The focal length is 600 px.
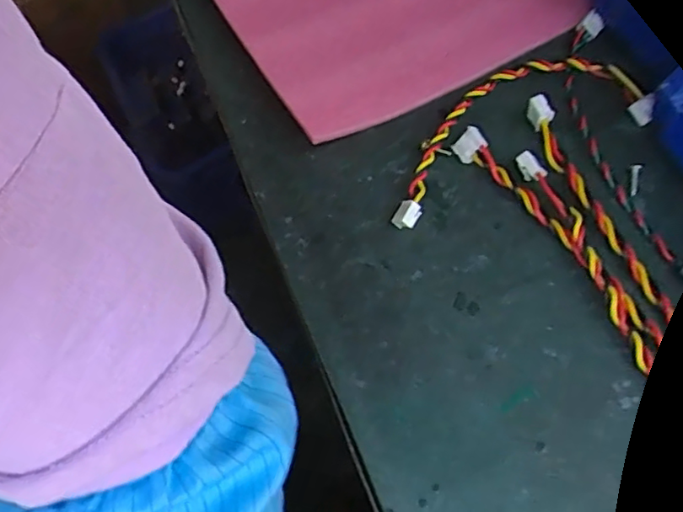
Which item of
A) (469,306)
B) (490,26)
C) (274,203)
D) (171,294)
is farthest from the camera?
(490,26)

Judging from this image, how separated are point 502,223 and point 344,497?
2.328 feet

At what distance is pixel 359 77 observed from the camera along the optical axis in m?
0.394

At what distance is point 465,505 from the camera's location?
11.29 inches

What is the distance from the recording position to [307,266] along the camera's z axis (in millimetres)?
347

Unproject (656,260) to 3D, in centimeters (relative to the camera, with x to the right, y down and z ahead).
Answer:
(17.0, 0.3, 32.6)

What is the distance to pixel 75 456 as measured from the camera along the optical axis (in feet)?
0.521

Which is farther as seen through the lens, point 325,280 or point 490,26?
point 490,26

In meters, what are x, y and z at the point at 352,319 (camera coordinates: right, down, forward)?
(0.006, 0.035, 0.328)

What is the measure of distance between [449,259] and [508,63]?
145 mm

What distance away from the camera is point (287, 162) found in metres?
0.376

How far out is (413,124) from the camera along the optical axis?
0.380 metres

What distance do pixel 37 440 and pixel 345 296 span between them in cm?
20.0

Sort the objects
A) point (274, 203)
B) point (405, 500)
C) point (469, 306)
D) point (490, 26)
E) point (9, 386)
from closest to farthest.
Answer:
point (9, 386), point (405, 500), point (469, 306), point (274, 203), point (490, 26)

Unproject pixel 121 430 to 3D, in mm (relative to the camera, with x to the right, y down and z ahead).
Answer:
(-59, 47, 161)

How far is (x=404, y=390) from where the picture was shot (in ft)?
1.028

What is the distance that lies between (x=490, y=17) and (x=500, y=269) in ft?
0.625

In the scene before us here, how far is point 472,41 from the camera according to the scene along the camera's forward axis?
402mm

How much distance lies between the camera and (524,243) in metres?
0.339

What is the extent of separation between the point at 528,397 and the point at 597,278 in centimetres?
7.3

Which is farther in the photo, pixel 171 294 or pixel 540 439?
pixel 540 439

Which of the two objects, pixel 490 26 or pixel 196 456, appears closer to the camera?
pixel 196 456

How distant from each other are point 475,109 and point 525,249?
0.100 m
